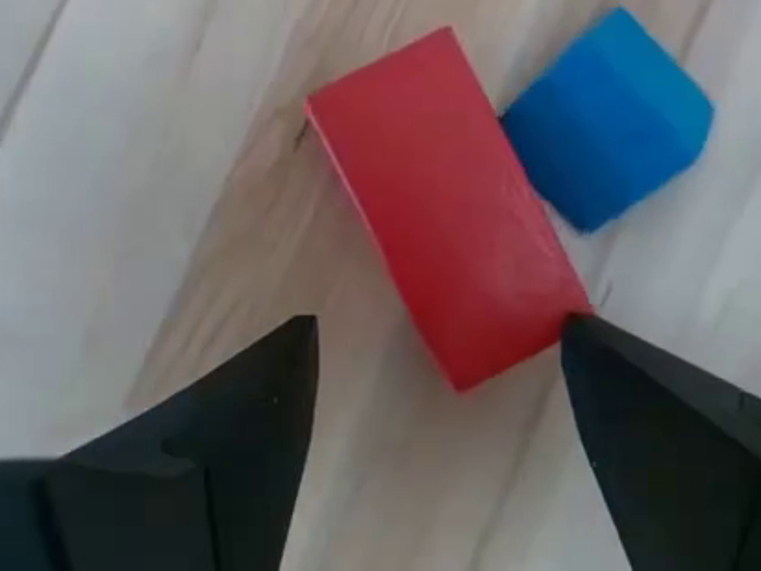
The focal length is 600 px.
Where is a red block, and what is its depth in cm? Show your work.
Location: (404, 119)
Opposite edges: (375, 63), (526, 356)
Apparent size = √((526 - 375)² + (356 - 63)²) = 330 px
Real size ≈ 5.8 cm
Distance from the camera = focal length · real size / apparent size = 600 · 5.8 / 330 = 10.5 cm
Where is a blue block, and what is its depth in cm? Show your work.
Location: (610, 119)
Opposite edges: (550, 68), (664, 183)
Apparent size = √((664 - 550)² + (183 - 68)²) = 162 px
Real size ≈ 2.9 cm
Distance from the camera = focal length · real size / apparent size = 600 · 2.9 / 162 = 10.7 cm
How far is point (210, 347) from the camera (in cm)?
11.8
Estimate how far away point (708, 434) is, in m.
0.07
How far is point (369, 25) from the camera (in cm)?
12.1
